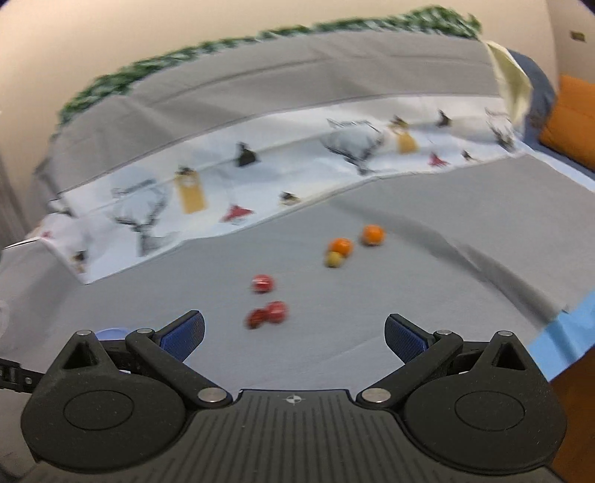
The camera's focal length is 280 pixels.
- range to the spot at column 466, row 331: 11.5 inches
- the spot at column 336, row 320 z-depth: 14.4 inches
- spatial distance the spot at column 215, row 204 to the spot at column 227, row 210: 1.6 inches
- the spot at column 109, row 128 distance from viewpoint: 23.0 inches
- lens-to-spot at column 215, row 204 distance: 27.2 inches
